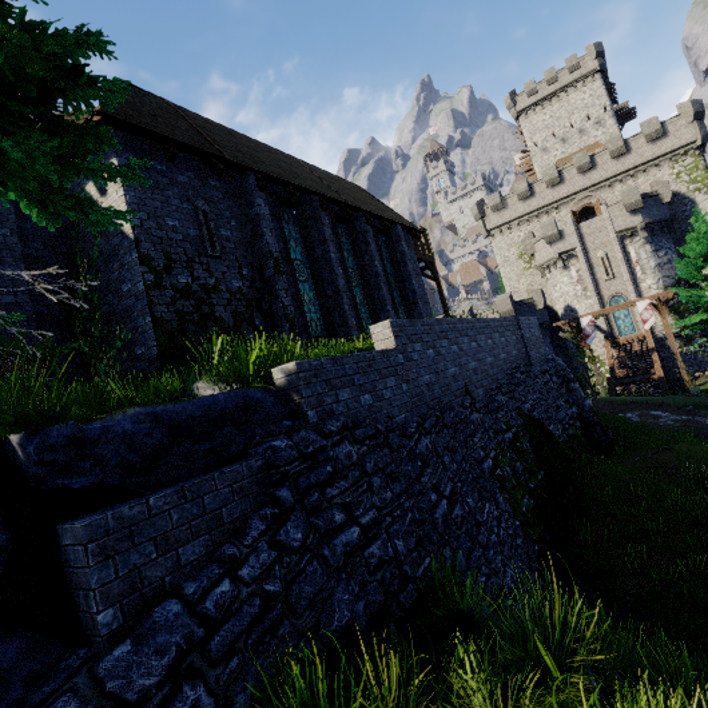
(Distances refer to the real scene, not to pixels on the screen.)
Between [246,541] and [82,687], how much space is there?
169cm

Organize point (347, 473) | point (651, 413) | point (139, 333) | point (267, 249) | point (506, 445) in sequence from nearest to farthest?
point (347, 473) → point (139, 333) → point (506, 445) → point (267, 249) → point (651, 413)

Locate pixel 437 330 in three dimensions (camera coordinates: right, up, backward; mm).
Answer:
(2095, 593, -10550)

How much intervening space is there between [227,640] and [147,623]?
73 cm

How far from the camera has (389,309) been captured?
17.5 meters

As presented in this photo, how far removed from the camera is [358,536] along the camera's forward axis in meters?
5.87

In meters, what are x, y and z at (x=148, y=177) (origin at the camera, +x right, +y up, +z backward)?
(-5.00, 4.35, -10.59)

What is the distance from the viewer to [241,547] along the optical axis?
4.69 meters

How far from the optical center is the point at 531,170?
61460 millimetres

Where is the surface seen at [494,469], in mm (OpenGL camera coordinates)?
(3448, -2802, -10337)

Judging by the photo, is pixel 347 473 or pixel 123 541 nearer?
pixel 123 541

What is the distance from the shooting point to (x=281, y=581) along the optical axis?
4700 mm

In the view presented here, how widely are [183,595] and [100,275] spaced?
8310 millimetres

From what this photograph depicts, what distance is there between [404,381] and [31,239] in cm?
1001

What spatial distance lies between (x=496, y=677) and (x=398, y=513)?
2.96 meters

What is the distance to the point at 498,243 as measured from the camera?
154 feet

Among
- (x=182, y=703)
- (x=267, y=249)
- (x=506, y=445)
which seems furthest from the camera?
(x=267, y=249)

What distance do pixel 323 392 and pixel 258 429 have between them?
128 cm

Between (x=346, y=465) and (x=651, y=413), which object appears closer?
(x=346, y=465)

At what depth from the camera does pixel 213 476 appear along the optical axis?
478 centimetres

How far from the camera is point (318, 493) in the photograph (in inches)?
225

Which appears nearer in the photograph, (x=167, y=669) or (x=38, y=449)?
(x=167, y=669)

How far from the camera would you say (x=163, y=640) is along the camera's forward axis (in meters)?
3.76
